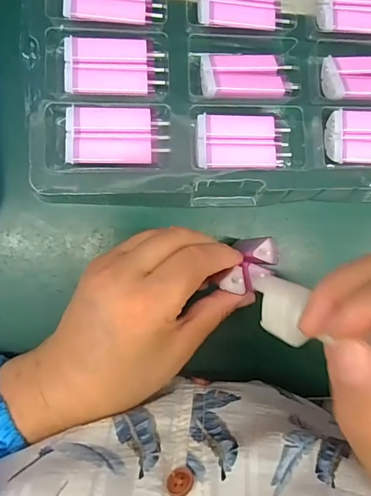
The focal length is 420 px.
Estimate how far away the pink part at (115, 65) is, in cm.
29.8
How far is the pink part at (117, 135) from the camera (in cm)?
29.1
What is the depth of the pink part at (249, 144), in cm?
31.0
